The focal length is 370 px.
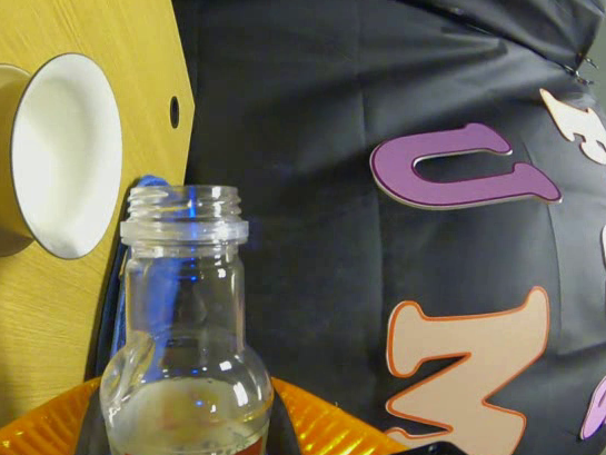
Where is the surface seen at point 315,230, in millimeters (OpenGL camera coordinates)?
(20, -6, -559)

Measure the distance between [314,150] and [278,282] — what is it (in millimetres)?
243

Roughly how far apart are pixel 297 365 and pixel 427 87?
2.118 ft

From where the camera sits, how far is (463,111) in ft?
2.21

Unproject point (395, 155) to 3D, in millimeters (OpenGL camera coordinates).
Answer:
(164, 136, -592)

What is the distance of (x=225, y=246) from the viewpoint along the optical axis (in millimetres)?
97

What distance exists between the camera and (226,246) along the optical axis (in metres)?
0.10

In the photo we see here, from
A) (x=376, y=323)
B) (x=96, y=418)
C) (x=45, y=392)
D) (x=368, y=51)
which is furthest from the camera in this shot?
(x=368, y=51)

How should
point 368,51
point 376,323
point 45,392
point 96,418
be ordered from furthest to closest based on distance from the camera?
point 368,51 > point 376,323 > point 45,392 > point 96,418

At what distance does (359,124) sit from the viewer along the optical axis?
58.6cm

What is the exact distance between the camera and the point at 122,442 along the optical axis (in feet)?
0.27

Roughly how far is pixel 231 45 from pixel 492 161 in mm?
528

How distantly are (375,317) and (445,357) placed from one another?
0.14 meters

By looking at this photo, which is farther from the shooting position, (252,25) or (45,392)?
(252,25)

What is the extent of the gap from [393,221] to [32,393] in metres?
0.54

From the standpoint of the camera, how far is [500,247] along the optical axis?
22.56 inches

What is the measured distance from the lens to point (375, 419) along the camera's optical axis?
0.45 m

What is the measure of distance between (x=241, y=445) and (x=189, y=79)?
2.002 feet

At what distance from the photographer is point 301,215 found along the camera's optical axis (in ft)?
1.85

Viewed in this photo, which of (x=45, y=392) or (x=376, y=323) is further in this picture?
(x=376, y=323)

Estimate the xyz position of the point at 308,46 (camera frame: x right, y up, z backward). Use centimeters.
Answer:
(3.2, 36.0, -56.4)

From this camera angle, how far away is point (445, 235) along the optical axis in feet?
1.89

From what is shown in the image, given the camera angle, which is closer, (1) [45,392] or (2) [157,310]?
(2) [157,310]
